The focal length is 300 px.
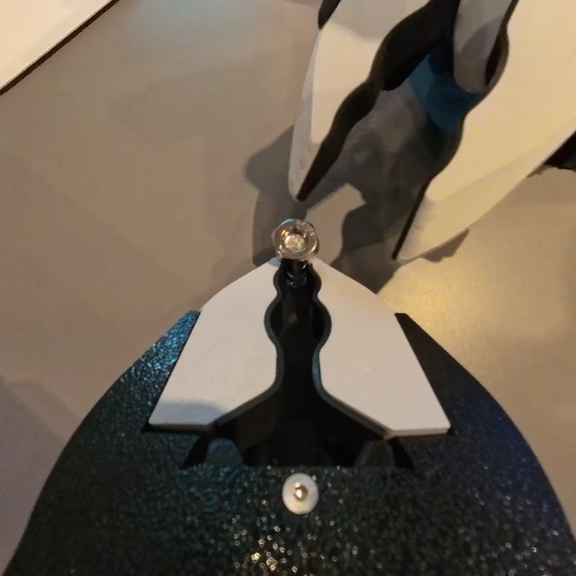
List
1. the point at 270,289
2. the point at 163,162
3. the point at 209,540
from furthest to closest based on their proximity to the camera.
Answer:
1. the point at 163,162
2. the point at 270,289
3. the point at 209,540

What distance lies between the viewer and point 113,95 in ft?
0.634

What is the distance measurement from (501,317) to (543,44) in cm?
11.0

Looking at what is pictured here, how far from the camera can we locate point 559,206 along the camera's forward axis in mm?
160

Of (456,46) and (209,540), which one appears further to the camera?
(456,46)

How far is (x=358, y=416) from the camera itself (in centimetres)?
6.6

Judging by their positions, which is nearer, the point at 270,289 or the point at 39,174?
the point at 270,289

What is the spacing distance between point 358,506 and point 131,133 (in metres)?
0.214

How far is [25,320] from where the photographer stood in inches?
5.99

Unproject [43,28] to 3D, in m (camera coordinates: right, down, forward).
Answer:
(-0.164, -0.176, 0.208)

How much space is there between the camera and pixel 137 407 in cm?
6.8

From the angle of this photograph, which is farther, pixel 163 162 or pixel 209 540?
pixel 163 162

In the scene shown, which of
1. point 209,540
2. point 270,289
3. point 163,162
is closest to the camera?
point 209,540

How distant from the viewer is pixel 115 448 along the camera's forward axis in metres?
0.061

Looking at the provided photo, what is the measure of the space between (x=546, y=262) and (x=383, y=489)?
16.2cm

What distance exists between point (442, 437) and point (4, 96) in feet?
0.958

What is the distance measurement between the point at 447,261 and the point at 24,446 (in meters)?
0.214

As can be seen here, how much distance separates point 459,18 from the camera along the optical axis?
0.376 ft

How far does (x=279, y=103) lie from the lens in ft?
0.614

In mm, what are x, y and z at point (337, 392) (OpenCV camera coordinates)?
(12, 25, 70)

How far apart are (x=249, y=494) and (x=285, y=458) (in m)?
0.089

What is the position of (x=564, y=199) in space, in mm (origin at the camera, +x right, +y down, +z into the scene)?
(154, -49, 161)

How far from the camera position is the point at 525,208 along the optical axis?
16.0cm
